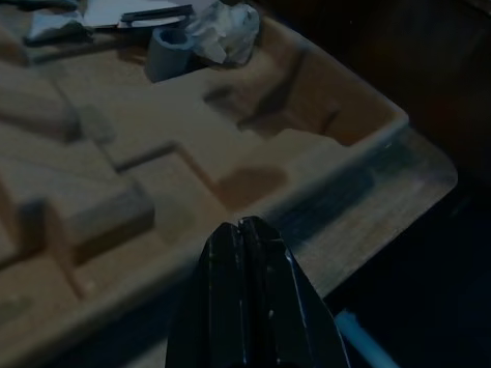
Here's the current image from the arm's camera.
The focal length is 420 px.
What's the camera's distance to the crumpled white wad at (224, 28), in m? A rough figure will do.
Roughly 0.28 metres.
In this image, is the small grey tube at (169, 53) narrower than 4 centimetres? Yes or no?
Yes.
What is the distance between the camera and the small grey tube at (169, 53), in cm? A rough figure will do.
27 centimetres from the camera.
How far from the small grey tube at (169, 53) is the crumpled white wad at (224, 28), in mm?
roughly 42 millimetres
